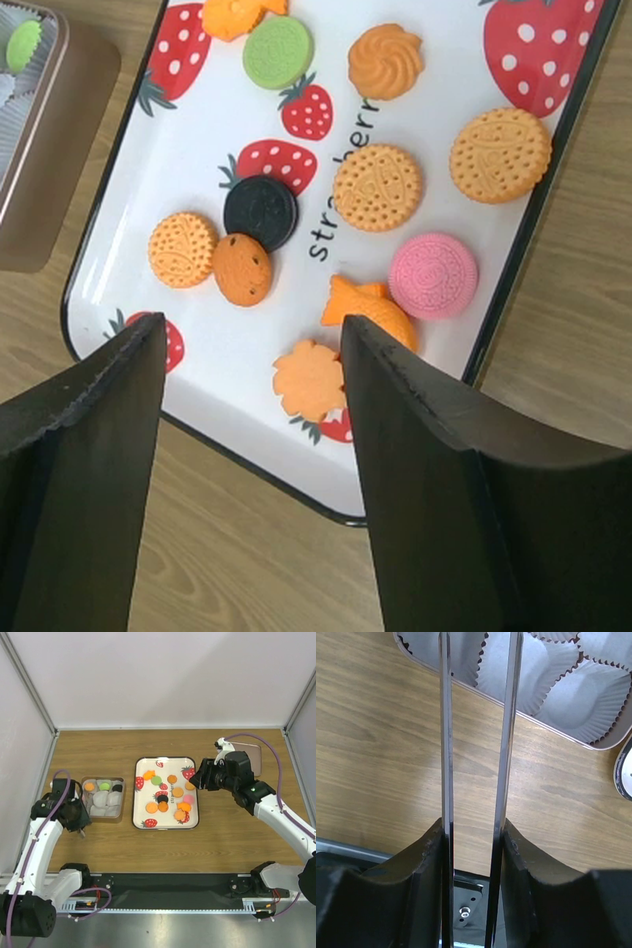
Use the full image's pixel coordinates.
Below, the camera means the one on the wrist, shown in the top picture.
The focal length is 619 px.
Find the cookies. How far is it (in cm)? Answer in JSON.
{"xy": [377, 188], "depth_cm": 32.5}
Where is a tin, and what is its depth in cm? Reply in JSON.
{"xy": [73, 144], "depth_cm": 43.1}
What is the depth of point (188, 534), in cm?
37.4
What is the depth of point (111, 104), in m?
0.441
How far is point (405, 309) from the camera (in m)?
0.314
